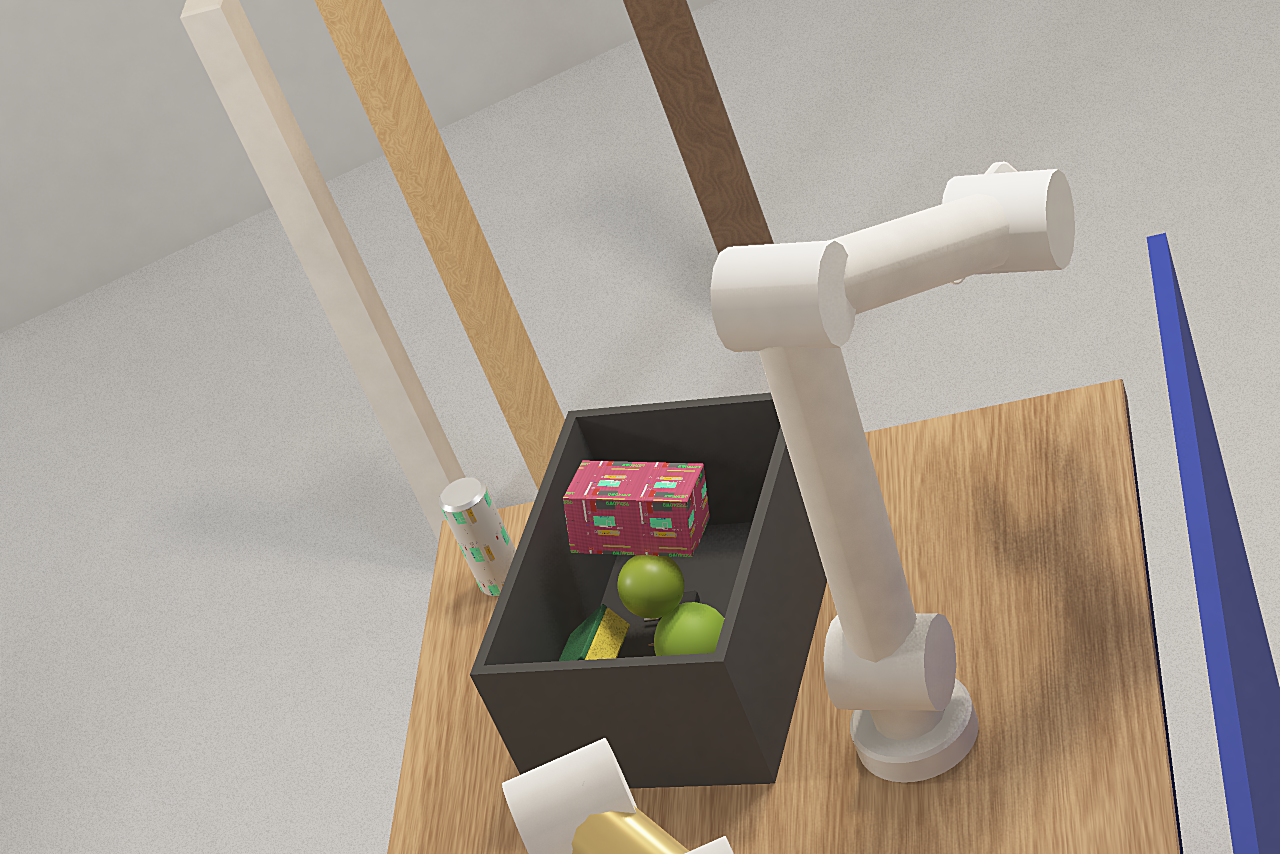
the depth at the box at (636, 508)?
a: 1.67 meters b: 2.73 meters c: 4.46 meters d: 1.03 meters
b

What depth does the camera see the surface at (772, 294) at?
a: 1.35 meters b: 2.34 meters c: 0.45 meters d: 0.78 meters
b

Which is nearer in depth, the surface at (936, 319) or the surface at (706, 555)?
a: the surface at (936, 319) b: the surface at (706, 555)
b

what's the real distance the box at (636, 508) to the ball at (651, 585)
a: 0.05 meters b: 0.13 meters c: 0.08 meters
c

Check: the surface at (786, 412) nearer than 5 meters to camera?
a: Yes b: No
a

